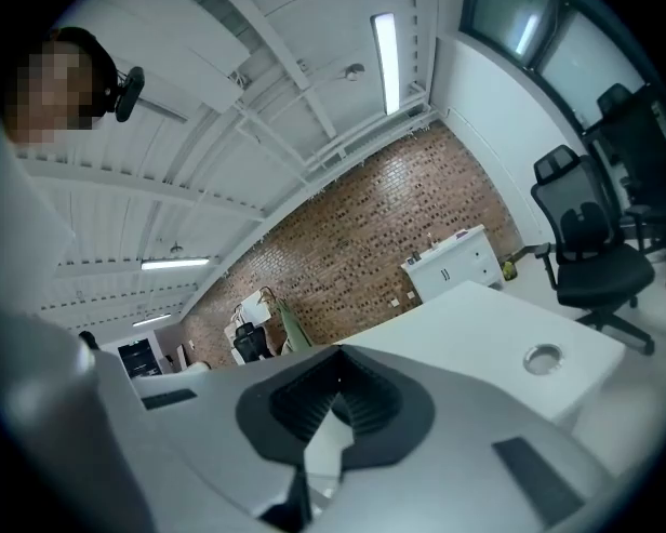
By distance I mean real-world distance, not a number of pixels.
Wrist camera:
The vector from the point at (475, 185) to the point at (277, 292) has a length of 356 cm.
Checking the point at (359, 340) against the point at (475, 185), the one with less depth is the point at (359, 340).
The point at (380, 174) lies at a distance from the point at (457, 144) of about 132 cm.
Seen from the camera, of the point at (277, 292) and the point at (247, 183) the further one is the point at (277, 292).
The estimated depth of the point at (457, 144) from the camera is 170 cm.
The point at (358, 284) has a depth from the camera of 234 cm.
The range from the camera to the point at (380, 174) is 214 cm.
